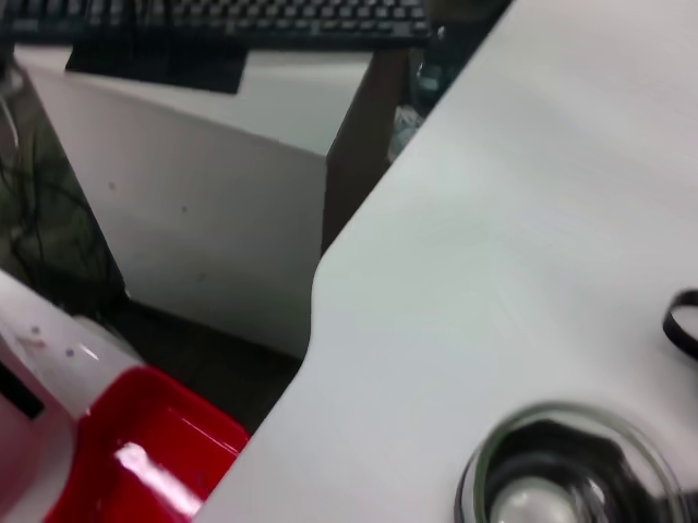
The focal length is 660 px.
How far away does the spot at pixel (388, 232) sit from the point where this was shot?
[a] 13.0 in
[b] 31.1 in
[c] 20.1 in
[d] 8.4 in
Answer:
[a]
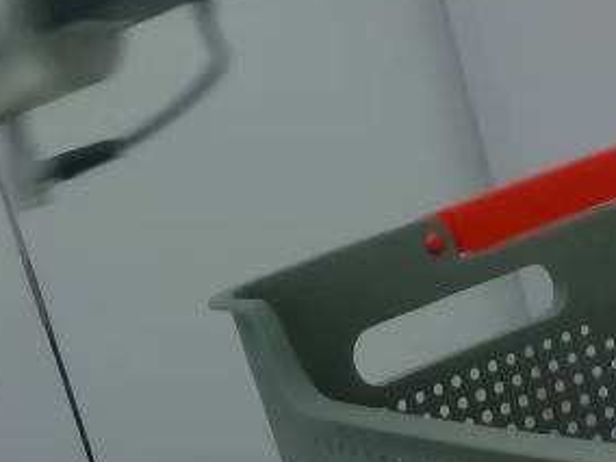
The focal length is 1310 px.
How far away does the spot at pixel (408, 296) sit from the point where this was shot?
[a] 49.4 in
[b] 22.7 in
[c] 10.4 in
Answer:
[b]
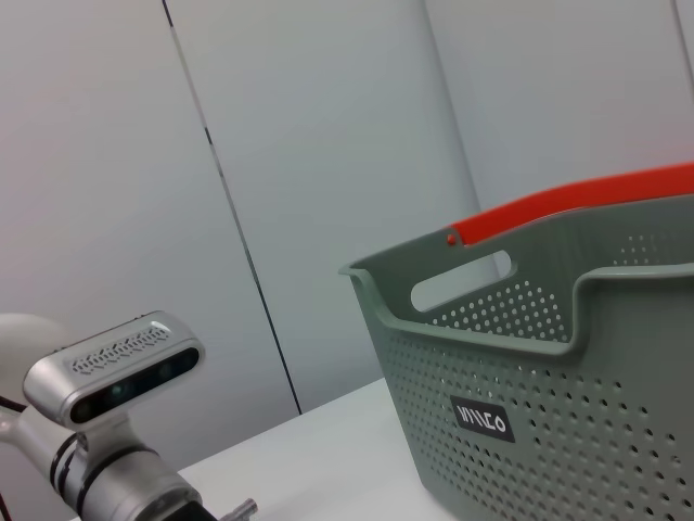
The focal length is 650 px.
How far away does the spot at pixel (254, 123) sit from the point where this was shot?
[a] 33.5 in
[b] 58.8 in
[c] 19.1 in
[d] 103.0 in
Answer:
[a]
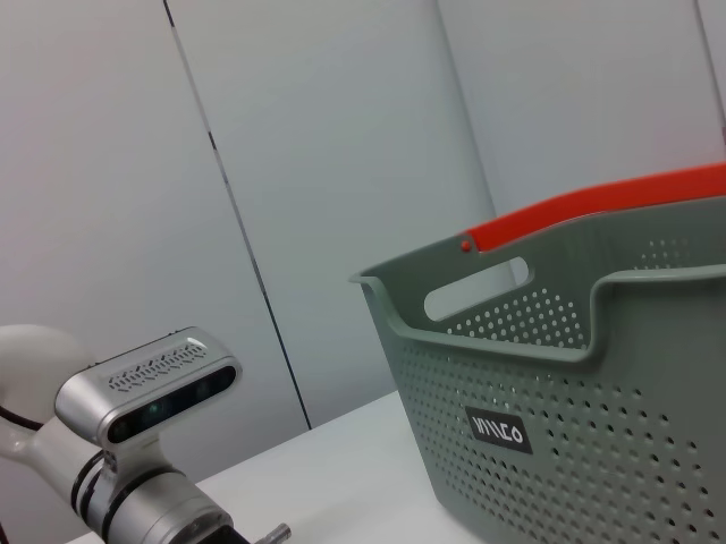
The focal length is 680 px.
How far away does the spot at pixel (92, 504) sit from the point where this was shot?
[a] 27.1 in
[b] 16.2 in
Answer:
[b]
